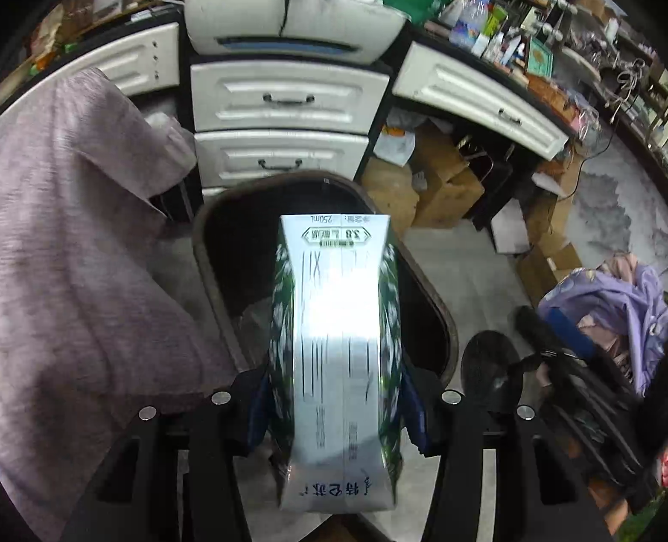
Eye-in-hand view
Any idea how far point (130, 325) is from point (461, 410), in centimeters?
14.0cm
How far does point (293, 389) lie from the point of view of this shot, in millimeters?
80mm
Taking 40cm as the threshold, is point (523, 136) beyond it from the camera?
Yes
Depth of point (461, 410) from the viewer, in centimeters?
6.5cm
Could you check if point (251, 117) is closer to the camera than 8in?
No
